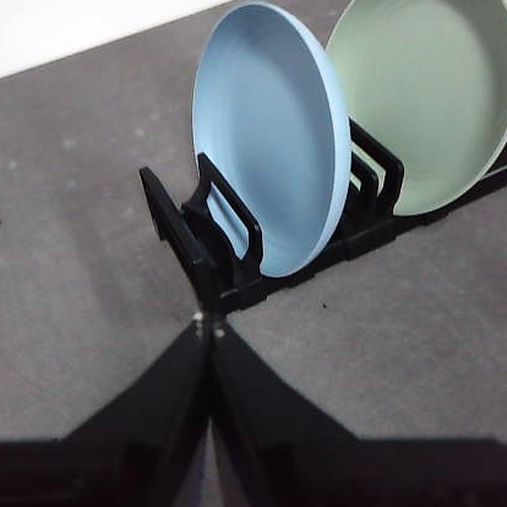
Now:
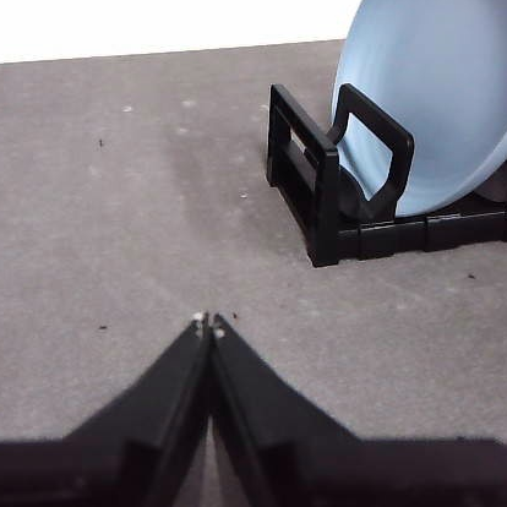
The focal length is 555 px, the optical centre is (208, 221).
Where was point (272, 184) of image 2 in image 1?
[162, 239]
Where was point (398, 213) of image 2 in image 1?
[263, 273]
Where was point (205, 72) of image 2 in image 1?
[75, 93]
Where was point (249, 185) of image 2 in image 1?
[142, 244]
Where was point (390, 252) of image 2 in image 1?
[264, 296]
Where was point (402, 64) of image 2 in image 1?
[243, 120]
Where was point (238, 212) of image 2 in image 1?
[138, 280]
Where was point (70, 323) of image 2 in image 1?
hidden
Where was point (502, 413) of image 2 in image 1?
hidden
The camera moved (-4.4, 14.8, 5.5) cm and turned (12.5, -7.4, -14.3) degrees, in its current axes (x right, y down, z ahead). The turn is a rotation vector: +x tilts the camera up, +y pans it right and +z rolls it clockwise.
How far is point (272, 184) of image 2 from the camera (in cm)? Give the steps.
Match in image 1: (162, 239)
Lens distortion: small
Without the rotation = (162, 239) rotated by (-12.5, 7.4, 14.3) degrees = (215, 358)
Shift in y = 358 - 184 = 174 px
Pixels from centre = 358 - 221 = 137 px
Depth = (focal length * move down - pixels from centre * move ahead) / shift = (555 * 14.8 - 137 * 5.5) / 174 = (8214 - 753.5) / 174 = 7460.5 / 174 = 42.9 cm
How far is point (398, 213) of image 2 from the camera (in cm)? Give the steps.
Match in image 1: (263, 273)
Lens distortion: small
Without the rotation = (263, 273) rotated by (-12.5, 7.4, 14.3) degrees = (309, 424)
Shift in y = 424 - 213 = 211 px
Pixels from centre = 424 - 221 = 203 px
Depth = (focal length * move down - pixels from centre * move ahead) / shift = (555 * 14.8 - 203 * 5.5) / 211 = (8214 - 1116.5) / 211 = 7097.5 / 211 = 33.6 cm
